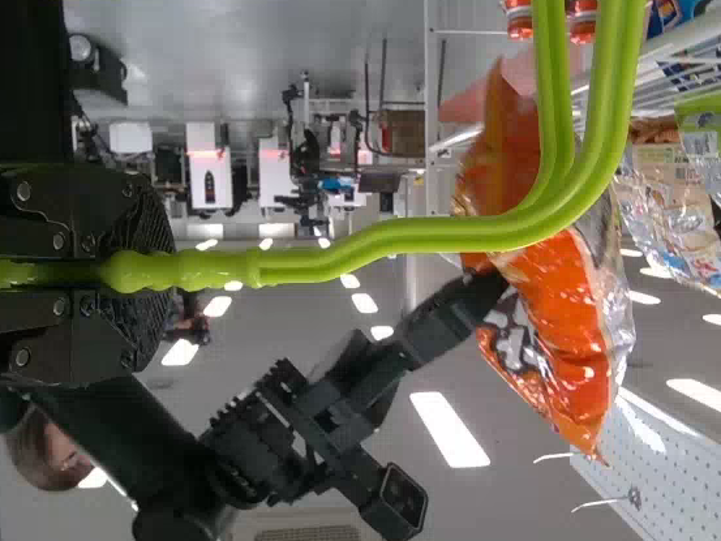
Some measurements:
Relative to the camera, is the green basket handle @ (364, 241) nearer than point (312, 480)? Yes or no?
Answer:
Yes
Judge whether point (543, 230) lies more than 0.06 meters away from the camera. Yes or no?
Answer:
Yes
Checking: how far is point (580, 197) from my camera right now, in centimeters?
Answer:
Looks like 13.3 centimeters.
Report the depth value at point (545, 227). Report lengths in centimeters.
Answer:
Around 13.7 centimeters.
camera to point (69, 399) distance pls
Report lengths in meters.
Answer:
Its depth is about 0.387 meters.
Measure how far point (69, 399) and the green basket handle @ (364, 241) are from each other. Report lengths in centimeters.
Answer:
Roughly 34.9 centimeters.
